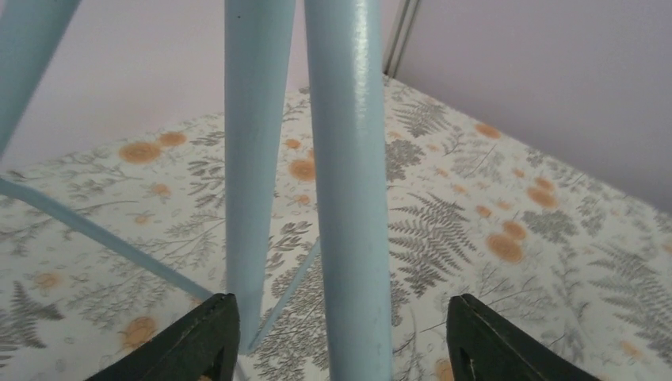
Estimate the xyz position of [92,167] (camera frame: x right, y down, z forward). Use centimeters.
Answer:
(-24.4, -2.2, 33.8)

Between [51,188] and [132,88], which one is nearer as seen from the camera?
[51,188]

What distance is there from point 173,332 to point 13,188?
337 mm

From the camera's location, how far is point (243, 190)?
125 mm

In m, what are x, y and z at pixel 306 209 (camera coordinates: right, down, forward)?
(-0.032, 0.021, 0.355)

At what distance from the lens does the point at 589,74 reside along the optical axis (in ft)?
1.785

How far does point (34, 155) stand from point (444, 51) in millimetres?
652

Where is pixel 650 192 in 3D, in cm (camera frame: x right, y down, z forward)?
(51.0, 0.5, 55.3)

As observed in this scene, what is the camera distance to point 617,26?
0.502m

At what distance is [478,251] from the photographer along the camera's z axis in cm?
36.2

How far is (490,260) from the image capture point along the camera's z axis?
354mm

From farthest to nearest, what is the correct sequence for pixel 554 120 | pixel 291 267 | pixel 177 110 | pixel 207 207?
1. pixel 554 120
2. pixel 177 110
3. pixel 207 207
4. pixel 291 267

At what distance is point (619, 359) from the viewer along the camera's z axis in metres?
0.293

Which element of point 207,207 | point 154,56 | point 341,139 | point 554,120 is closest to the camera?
point 341,139

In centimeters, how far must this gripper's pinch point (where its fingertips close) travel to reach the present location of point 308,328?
17.9

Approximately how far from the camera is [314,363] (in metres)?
0.239

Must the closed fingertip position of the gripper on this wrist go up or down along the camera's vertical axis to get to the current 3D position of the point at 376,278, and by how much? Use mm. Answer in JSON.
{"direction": "up", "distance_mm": 18}

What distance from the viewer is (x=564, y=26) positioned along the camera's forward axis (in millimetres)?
539

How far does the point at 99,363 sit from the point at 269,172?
19.0cm

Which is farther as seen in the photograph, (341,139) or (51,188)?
(51,188)

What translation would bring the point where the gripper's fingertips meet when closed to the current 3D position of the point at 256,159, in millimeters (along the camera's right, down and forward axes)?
(-29, -45, 21)

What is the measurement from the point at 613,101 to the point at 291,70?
512 millimetres

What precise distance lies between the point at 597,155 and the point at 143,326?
68.9cm

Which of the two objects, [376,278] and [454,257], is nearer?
[376,278]

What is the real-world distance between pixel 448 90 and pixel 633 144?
31.9cm

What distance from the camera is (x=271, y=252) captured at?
0.999ft

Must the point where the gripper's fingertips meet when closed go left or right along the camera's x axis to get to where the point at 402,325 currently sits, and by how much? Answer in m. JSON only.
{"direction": "right", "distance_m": 0.051}
